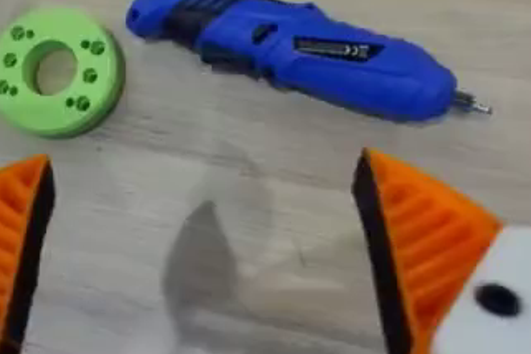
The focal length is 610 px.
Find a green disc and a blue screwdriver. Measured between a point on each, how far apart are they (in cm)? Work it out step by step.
Green disc: pixel (62, 114), depth ~ 39.2 cm
Blue screwdriver: pixel (260, 37), depth ~ 36.5 cm
Offset across the image ~ 13.4 cm
Depth offset = 39.2 - 36.5 = 2.7 cm
Straight-line distance = sqrt(offset across the image**2 + depth offset**2) = sqrt(13.4**2 + 2.7**2) = 13.7 cm
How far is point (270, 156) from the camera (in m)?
0.39
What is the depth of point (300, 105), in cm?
39.4
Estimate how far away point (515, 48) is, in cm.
38.2
